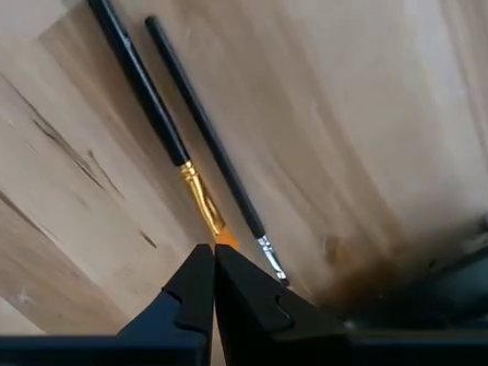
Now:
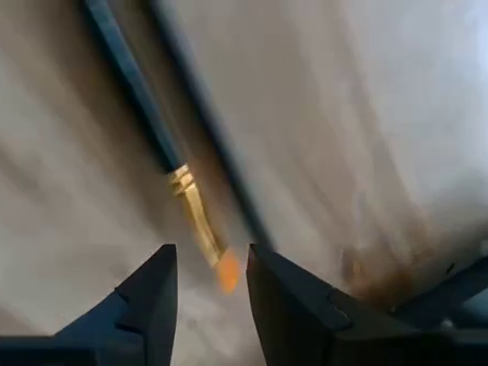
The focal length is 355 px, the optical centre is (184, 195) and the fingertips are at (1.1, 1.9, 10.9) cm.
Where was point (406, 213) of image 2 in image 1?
[382, 211]
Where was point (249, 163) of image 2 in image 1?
[238, 160]
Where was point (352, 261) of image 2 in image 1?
[335, 248]
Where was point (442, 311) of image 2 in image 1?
[419, 302]
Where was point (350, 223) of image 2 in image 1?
[329, 214]
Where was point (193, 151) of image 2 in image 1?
[199, 149]
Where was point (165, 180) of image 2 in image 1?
[178, 170]
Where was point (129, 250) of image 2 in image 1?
[149, 220]
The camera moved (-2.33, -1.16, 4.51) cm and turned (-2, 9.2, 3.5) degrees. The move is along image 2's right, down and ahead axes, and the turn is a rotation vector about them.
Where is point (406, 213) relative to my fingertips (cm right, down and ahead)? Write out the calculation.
Match in image 1: (382, 211)
Lens distortion: small
With the camera's turn undone = (382, 211) rotated by (2, -9.2, -3.5) degrees = (313, 188)
Parallax in x = 313 - 406 = -93 px
Pixels from centre = 313 - 184 = 129 px
Depth = (focal length · move right - pixels from centre · move ahead) / parallax = (355 · (-2.33) - 129 · 4.51) / (-93) = (-827.15 - 581.79) / (-93) = -1408.94 / (-93) = 15.1 cm
Right of the camera = (x - centre x) · depth / focal length = (406 - 184) · 15.1 / 355 = 9.4 cm
Down from the camera = (y - centre y) · depth / focal length = (213 - 195) · 15.1 / 355 = 0.8 cm
From the fingertips = (right, down, depth) - fingertips = (9.4, 0.8, 15.1) - (1.1, 1.9, 10.9) = (8.3, -1.1, 4.2) cm
Would the fingertips close on that exact spot? no
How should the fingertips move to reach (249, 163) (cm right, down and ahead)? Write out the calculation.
Match in image 1: (238, 160)
Lens distortion: small
With the camera's turn undone = (238, 160) rotated by (2, -9.2, -3.5) degrees = (178, 146)
Parallax in x = 178 - 249 = -71 px
Pixels from centre = 178 - 184 = -6 px
Depth = (focal length · move right - pixels from centre · move ahead) / parallax = (355 · (-2.33) - (-6) · 4.51) / (-71) = (-827.15 - (-27.06)) / (-71) = -800.09 / (-71) = 11.3 cm
Right of the camera = (x - centre x) · depth / focal length = (249 - 184) · 11.3 / 355 = 2.1 cm
Down from the camera = (y - centre y) · depth / focal length = (163 - 195) · 11.3 / 355 = -1.0 cm
From the fingertips = (right, down, depth) - fingertips = (2.1, -1.0, 11.3) - (1.1, 1.9, 10.9) = (1.0, -2.9, 0.4) cm
Would the fingertips close on that exact spot? no
